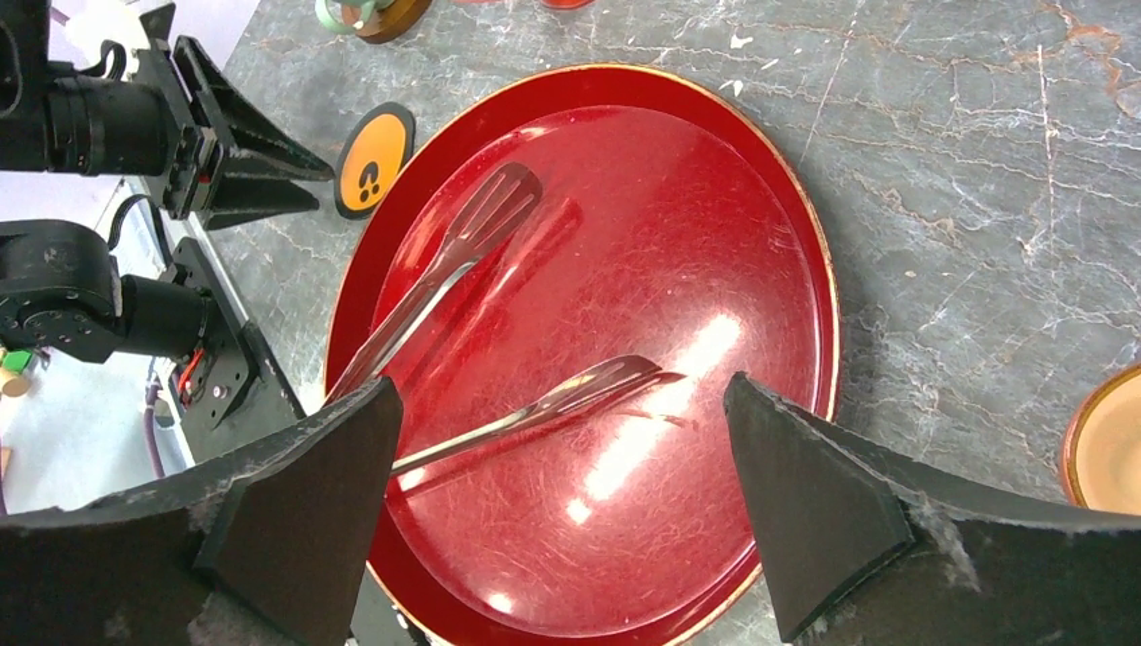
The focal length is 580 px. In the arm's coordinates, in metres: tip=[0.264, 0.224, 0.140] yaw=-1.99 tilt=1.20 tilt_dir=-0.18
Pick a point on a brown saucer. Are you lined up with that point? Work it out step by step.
Brown saucer: pixel (1103, 434)
Going straight down, the gripper lands at: (714, 424)
Gap right in the image ≈ 0.120 m
Gap up in the image ≈ -0.011 m
Image right, in the arm's axes = (cos(yaw), sin(yaw)) = (cos(-1.99), sin(-1.99)) = (-0.407, -0.913)
Image up, in the arm's axes = (-sin(yaw), cos(yaw)) = (0.913, -0.407)
Move = gap right × image right + gap up × image up = 0.120 × (-0.407, -0.913) + (-0.011) × (0.913, -0.407) = (-0.059, -0.105) m
Goal = tip + move = (0.264, 0.224) + (-0.059, -0.105) = (0.205, 0.119) m
Distance to move = √((-0.059)² + (-0.105)²) = 0.120 m
Lined up (within 0.02 m)? 0.120 ≥ 0.02, so no
